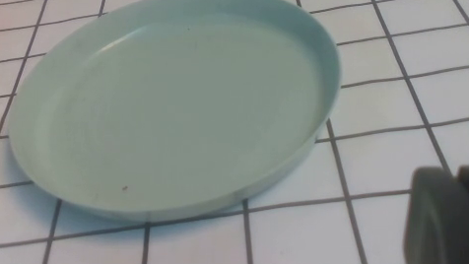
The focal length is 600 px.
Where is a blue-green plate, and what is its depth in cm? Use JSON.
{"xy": [172, 100], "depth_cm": 37.3}
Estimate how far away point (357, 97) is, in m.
0.358
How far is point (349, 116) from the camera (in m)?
0.346
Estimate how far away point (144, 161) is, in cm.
33.9
